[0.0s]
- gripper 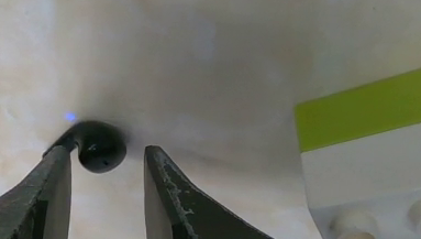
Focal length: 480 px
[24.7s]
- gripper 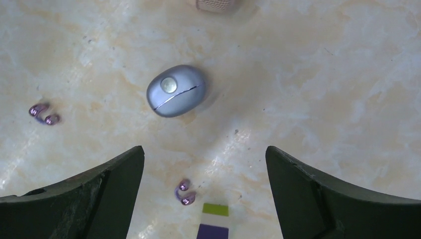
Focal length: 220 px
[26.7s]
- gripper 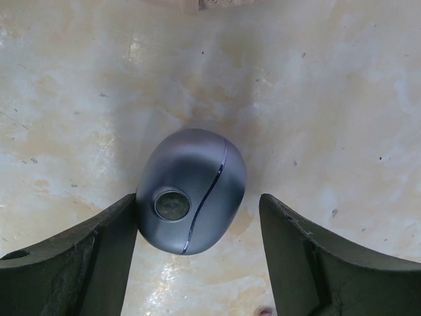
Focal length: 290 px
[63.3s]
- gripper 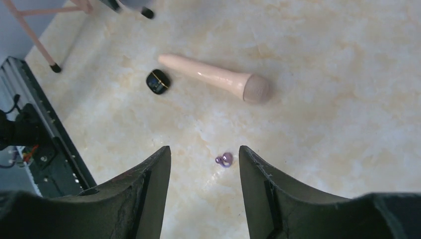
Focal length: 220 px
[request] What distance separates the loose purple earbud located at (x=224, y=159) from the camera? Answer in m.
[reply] 0.394
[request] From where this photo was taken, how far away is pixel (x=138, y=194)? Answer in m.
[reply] 0.078
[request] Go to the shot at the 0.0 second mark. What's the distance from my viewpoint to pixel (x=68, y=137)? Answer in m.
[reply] 0.152
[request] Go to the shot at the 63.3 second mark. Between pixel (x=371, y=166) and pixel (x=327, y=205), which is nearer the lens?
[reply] pixel (x=327, y=205)
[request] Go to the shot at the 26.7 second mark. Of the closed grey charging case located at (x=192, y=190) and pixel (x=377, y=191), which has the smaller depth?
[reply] closed grey charging case located at (x=192, y=190)
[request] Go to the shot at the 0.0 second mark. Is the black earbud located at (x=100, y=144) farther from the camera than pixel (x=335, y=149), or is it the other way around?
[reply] black earbud located at (x=100, y=144)
